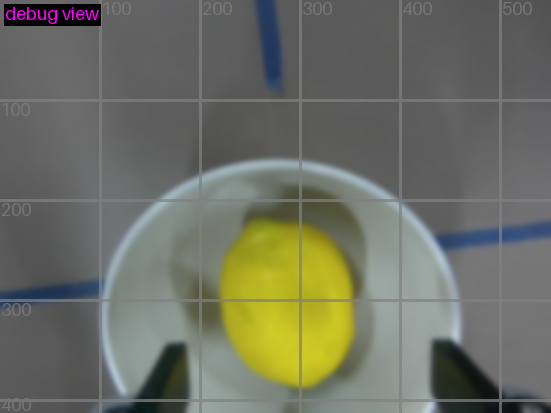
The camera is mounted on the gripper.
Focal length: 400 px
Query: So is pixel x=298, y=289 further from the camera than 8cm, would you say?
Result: yes
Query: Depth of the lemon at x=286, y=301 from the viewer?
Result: around 18cm
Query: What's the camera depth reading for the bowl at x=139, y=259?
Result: around 18cm
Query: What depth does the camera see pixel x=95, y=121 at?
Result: around 22cm
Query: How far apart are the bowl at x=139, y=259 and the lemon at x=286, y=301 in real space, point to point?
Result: around 7cm
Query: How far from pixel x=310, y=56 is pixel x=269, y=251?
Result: around 10cm
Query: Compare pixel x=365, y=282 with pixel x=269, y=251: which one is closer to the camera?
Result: pixel x=269, y=251
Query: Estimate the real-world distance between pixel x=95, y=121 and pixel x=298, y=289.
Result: around 14cm
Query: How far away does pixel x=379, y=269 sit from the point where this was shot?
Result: around 22cm
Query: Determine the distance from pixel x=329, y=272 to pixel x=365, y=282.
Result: around 4cm
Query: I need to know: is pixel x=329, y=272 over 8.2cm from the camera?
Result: yes
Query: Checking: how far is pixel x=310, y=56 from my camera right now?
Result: around 21cm
